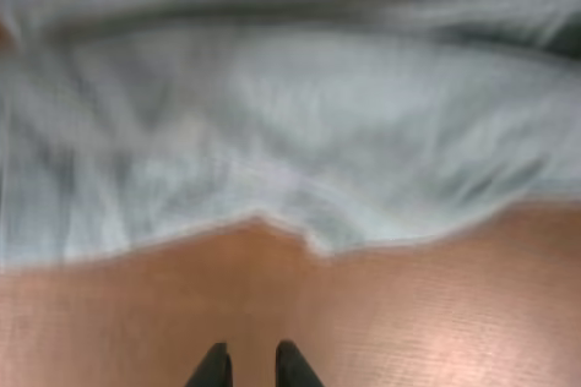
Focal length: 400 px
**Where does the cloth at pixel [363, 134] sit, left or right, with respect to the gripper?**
Right.

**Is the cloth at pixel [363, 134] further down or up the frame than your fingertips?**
Up.

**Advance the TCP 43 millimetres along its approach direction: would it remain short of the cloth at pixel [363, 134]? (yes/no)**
Yes.

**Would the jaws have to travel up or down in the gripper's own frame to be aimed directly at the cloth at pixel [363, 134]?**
Up.

